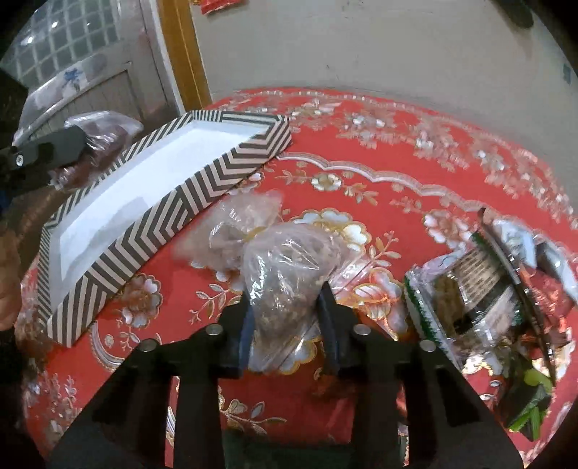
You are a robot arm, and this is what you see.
What depth does the camera see point column 180, row 168 at? Report lengths in mm.
255 mm.

What depth does the camera see the tray near column 180, row 201 at? Report lengths in mm.
166 mm.

depth of the red floral tablecloth near column 361, row 152
Report lengths in mm.
231 mm.

At which pixel can you see the green-edged pack, and how far away, in mm?
column 466, row 299, 71 mm

I'm trying to tell which is farther from the camera, point column 250, row 89 or point column 395, row 62.
Point column 250, row 89.

